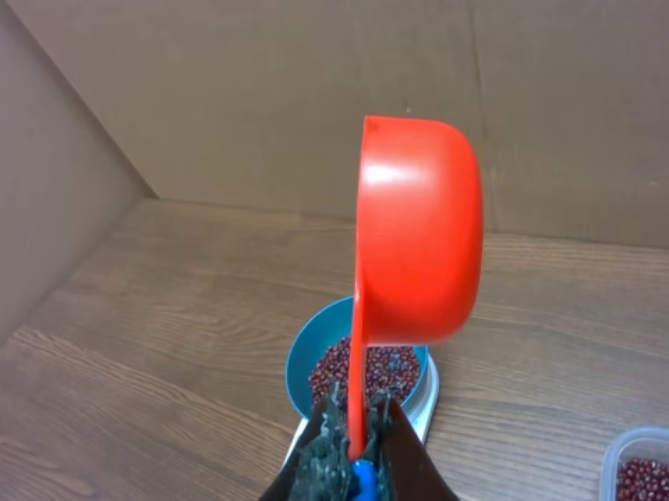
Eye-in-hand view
### How far to the left or right of where the gripper is pointing is the scoop near (x=418, y=234)?
Right by 1.0cm

### tcp to the scoop near (x=418, y=234) along the approach axis, how far
0.9cm

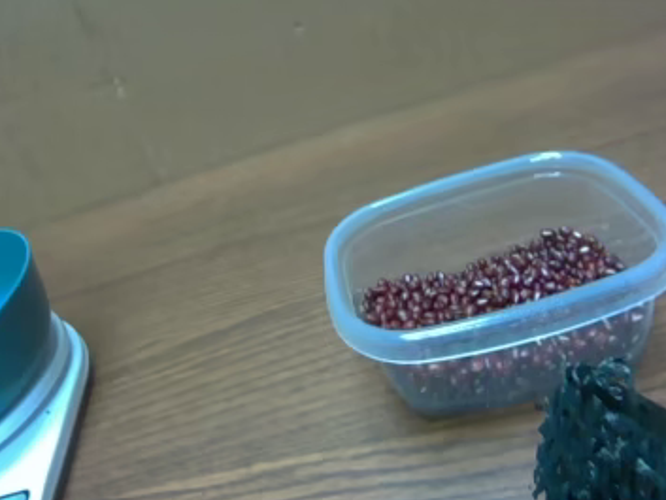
### How far to the left or right of where the gripper is pointing is the scale near (x=4, y=472)?
Left by 14.5cm

### tcp to the scale near (x=4, y=472) along the approach axis, how far
17.0cm

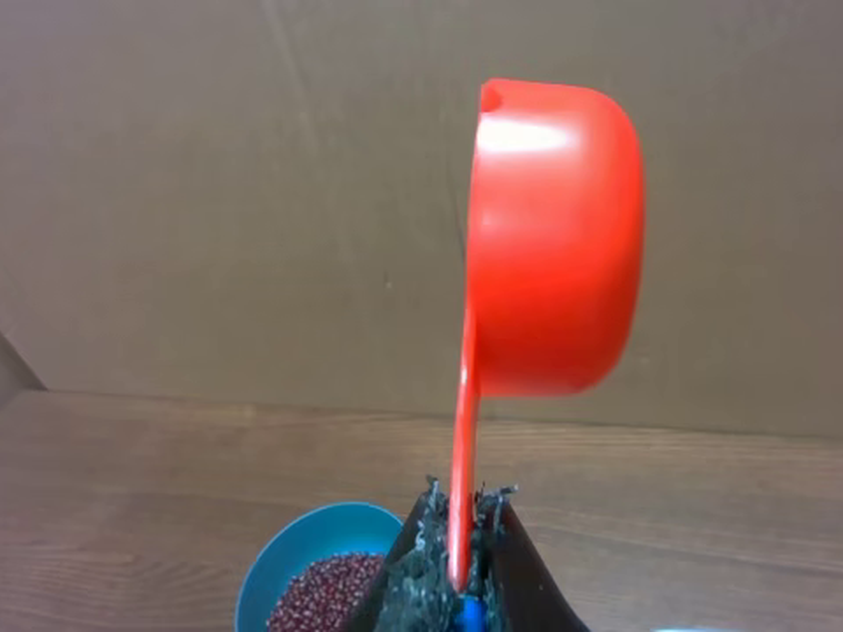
### How far to the left or right of where the gripper is pointing is the red plastic scoop near (x=557, y=199)?
Right by 1.3cm

### tcp to the red plastic scoop near (x=557, y=199) along the approach axis, how far
2.1cm

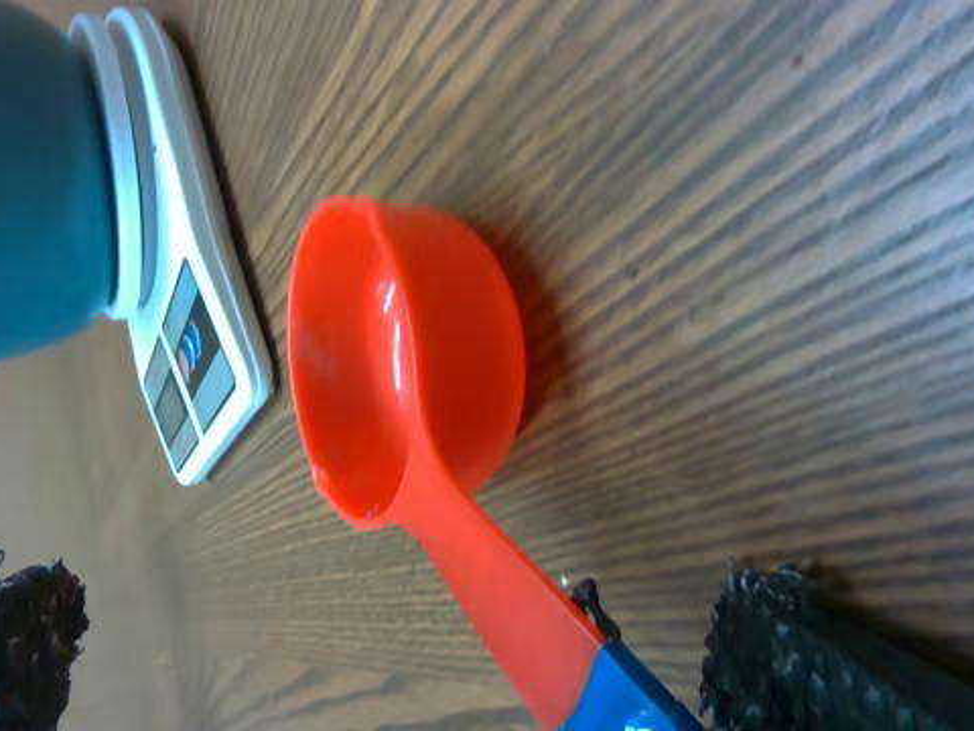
### How far to the left or right of where the gripper is pointing is the red plastic scoop near (x=433, y=409)?
Right by 0.4cm

### tcp to the scale near (x=183, y=305) along the approach axis, how far
17.2cm

